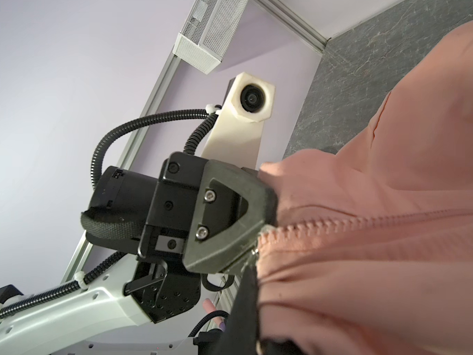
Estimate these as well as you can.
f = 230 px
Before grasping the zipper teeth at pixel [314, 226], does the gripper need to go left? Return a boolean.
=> false
